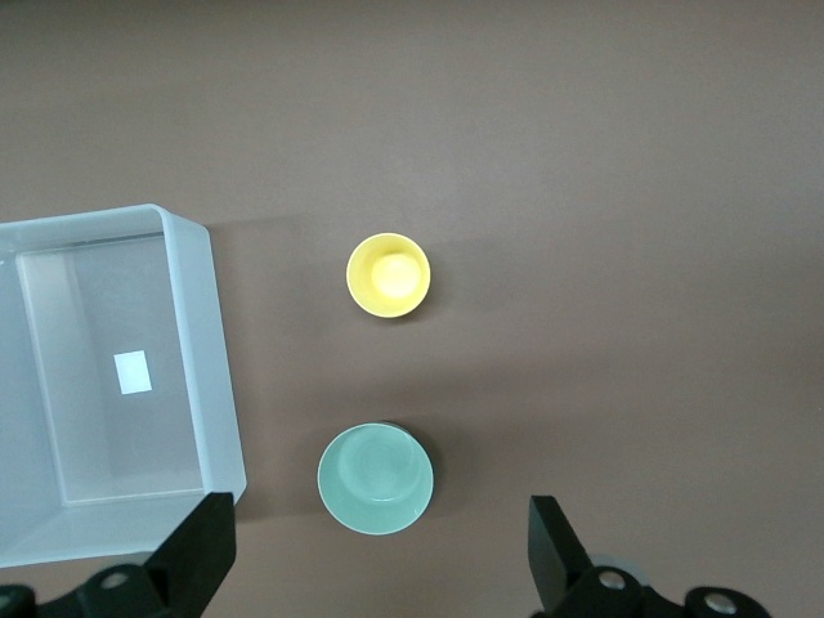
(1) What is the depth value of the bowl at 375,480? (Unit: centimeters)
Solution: 55.8 centimeters
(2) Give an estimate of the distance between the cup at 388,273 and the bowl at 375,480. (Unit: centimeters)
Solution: 23.2 centimeters
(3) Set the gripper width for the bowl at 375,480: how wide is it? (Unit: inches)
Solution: 4.9 inches
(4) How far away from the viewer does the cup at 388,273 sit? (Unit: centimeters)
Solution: 53.5 centimeters
